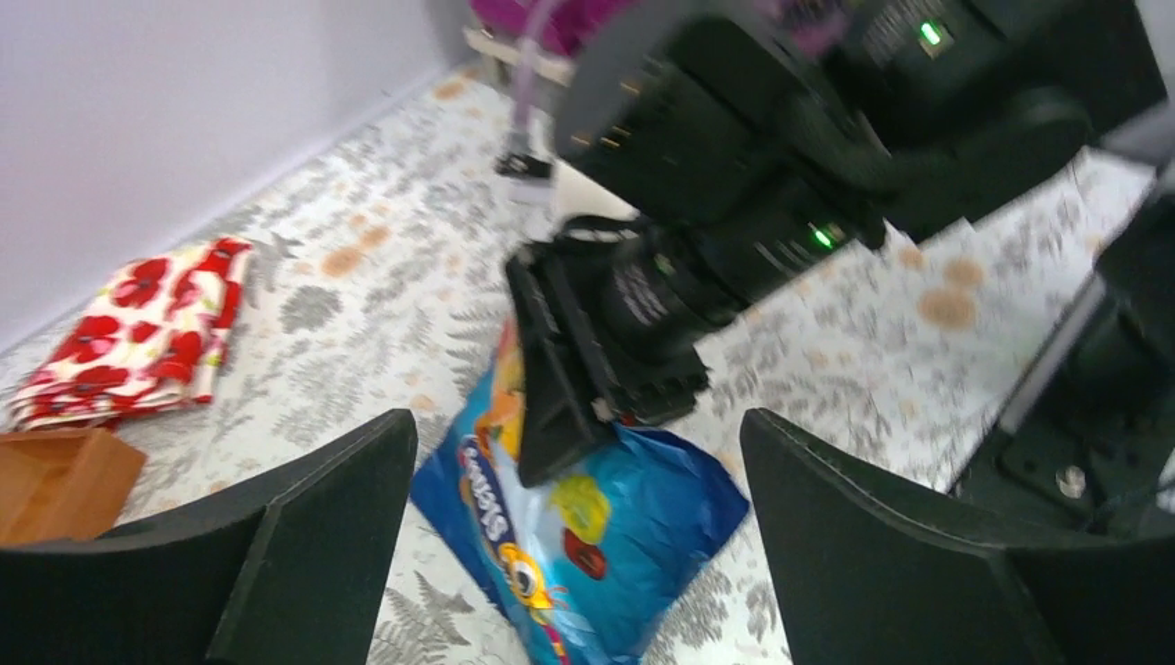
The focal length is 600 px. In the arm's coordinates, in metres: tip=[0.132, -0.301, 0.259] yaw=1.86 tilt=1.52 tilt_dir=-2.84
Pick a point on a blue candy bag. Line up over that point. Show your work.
Blue candy bag: at (581, 550)
Spot straight below the gripper: (627, 567)
Error right in the image ~ -0.022 m
Error up in the image ~ 0.012 m
Image right, in the arm's axes = (cos(yaw), sin(yaw)) = (cos(1.86), sin(1.86)) = (-0.285, 0.958)
Image up, in the arm's axes = (-sin(yaw), cos(yaw)) = (-0.958, -0.285)
Move = error right * image right + error up * image up = -0.022 * (-0.285, 0.958) + 0.012 * (-0.958, -0.285) = (-0.005, -0.024) m
New position = tip + move = (0.132, -0.301) + (-0.005, -0.024) = (0.127, -0.325) m
Distance to move = sqrt((-0.005)**2 + (-0.024)**2) = 0.025 m
Lined up before moving (within 0.02 m)? 0.025 >= 0.02, so no
